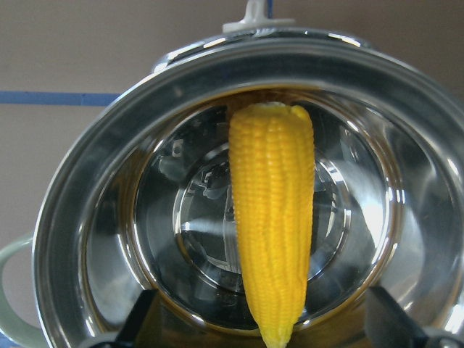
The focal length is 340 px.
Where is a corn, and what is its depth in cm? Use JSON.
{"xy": [271, 141], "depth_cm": 18.0}
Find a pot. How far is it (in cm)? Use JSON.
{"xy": [135, 217], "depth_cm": 23.8}
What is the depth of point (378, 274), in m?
0.251
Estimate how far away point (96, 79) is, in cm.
26.5
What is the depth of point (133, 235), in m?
0.239
